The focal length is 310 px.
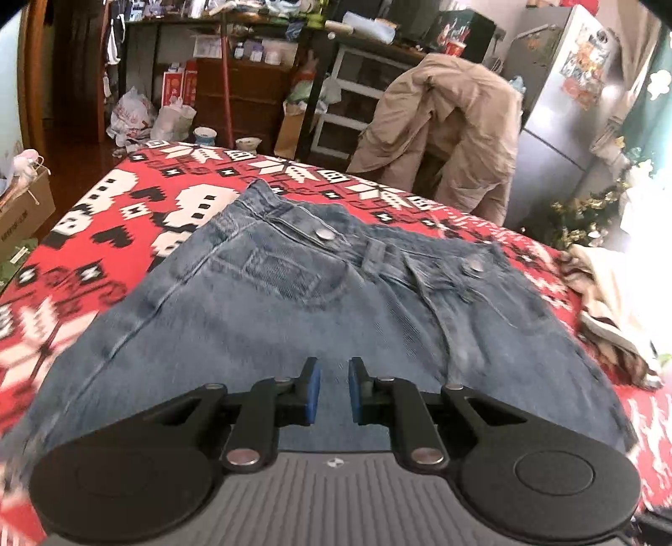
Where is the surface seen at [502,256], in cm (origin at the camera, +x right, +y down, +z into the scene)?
(21.7, -4.6, 36.3)

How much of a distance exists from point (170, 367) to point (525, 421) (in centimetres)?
17.5

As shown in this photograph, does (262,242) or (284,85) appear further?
(284,85)

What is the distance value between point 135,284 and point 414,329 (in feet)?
0.713

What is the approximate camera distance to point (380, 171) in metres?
1.069

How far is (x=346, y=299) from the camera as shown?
0.771 ft

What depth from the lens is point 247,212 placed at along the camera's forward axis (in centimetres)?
27.2

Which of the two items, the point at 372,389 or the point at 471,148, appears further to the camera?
the point at 471,148

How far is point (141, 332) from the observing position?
0.167 meters

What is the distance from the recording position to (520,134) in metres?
1.156

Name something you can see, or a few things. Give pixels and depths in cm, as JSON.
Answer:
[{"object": "pocket", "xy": [290, 273], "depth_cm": 24.0}, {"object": "waistband button", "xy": [324, 234], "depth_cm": 27.8}]

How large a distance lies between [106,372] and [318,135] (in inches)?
69.58

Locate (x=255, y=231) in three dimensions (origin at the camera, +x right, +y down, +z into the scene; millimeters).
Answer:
(-68, -52, 258)

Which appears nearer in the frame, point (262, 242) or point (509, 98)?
point (262, 242)

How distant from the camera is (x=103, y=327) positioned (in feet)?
0.520

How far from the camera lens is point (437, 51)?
121.1cm

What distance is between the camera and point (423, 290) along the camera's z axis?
26.2 cm

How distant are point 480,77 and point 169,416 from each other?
1.047m
